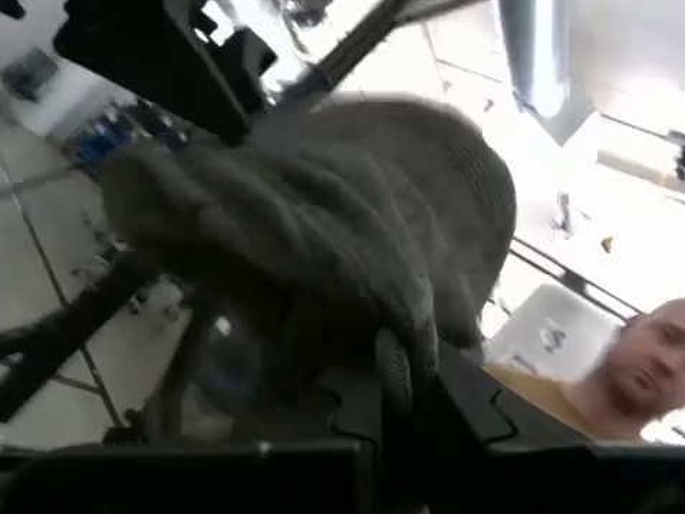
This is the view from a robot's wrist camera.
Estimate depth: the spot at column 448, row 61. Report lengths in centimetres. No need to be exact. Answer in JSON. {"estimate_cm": 318}
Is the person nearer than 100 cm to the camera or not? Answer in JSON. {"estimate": true}
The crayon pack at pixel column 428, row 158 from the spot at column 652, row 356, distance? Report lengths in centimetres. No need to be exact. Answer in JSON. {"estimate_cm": null}
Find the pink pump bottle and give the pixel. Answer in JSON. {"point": null}
